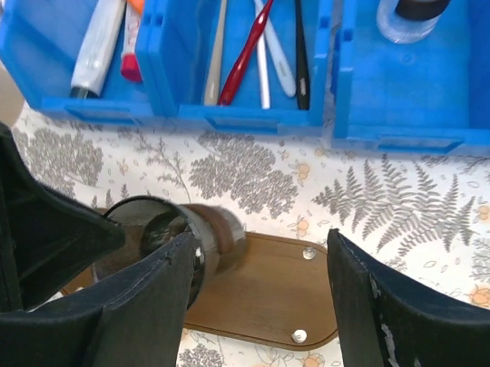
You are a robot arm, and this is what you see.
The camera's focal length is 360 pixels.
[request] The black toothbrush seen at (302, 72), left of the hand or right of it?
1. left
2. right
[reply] 2. right
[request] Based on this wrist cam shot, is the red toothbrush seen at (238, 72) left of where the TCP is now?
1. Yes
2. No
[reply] 1. Yes
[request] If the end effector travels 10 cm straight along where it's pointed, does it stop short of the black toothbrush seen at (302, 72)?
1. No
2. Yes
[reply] 2. Yes
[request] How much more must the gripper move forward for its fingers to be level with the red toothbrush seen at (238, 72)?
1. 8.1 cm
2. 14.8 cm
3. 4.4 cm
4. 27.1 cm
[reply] 4. 27.1 cm
